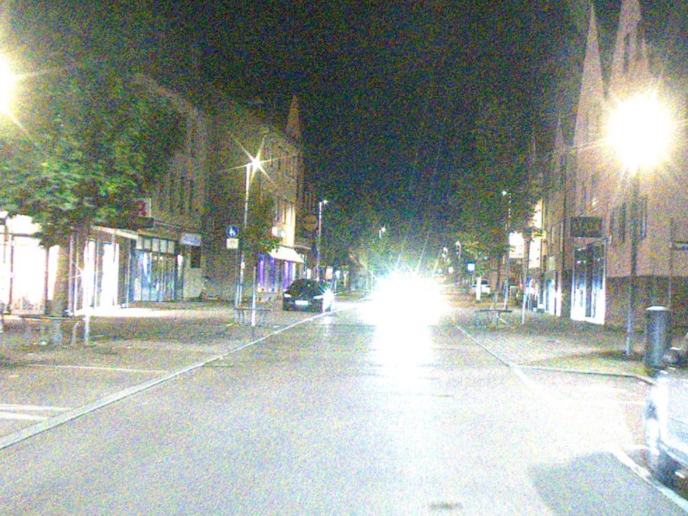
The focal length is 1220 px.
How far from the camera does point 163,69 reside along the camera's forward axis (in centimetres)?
5823

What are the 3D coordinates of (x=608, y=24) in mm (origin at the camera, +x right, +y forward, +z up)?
(10376, 47556, 8748)

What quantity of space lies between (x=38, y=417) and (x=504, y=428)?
505cm

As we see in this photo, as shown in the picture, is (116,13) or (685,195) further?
(685,195)

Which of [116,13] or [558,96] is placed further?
[558,96]

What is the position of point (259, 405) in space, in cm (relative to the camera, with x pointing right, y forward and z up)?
(-107, 1558, -178)

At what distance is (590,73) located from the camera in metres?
50.0

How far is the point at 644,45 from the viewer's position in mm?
38512

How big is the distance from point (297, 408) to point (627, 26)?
3005 cm

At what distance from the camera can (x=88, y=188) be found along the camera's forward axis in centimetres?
2426

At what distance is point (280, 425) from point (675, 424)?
17.4 ft

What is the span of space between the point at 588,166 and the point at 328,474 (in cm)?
4113

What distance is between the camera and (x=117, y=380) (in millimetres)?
18333

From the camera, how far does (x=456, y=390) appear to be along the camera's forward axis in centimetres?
1809

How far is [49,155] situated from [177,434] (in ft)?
40.2

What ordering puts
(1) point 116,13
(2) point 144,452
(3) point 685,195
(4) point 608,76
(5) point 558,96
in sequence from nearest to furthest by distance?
(2) point 144,452 → (1) point 116,13 → (3) point 685,195 → (4) point 608,76 → (5) point 558,96

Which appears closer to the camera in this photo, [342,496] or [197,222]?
[342,496]

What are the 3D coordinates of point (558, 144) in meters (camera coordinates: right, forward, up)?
(10.48, 59.28, 5.30)

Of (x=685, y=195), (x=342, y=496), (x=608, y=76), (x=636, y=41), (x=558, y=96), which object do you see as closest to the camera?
(x=342, y=496)

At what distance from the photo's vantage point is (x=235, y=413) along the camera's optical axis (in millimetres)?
14596

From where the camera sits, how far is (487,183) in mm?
40077

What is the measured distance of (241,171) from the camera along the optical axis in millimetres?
67477

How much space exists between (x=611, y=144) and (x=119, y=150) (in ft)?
79.6
